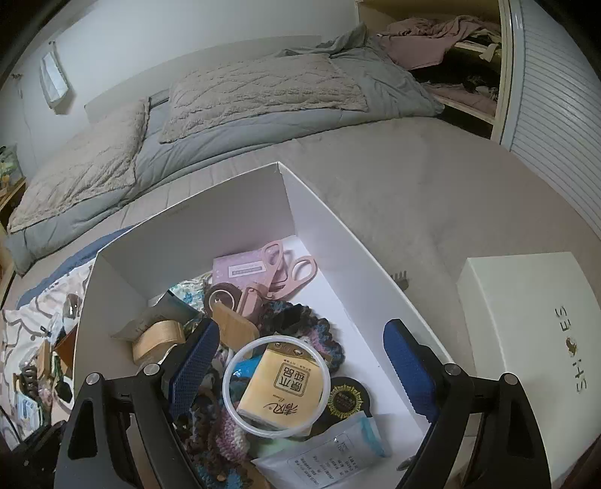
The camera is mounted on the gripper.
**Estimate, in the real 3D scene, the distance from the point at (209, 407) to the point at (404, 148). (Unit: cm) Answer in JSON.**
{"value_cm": 65.1}

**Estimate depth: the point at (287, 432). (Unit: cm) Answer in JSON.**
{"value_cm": 12.3}

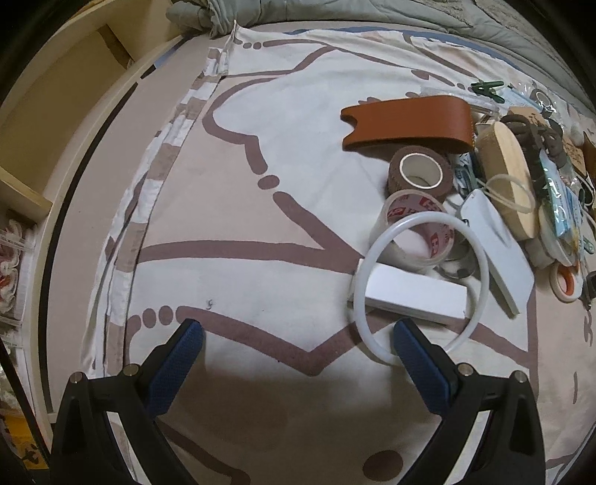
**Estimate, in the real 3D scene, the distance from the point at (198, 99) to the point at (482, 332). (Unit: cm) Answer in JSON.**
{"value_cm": 31.4}

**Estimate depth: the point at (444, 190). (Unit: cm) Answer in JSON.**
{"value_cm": 11.2}

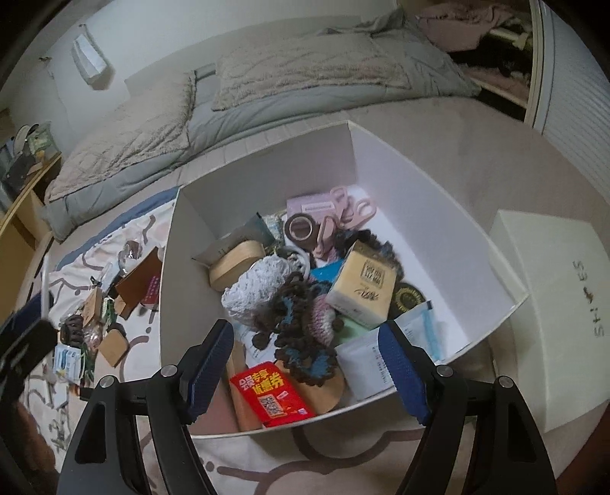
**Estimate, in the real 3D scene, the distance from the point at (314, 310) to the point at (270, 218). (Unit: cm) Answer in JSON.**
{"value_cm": 19.5}

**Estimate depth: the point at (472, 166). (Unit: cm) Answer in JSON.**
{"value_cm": 37.6}

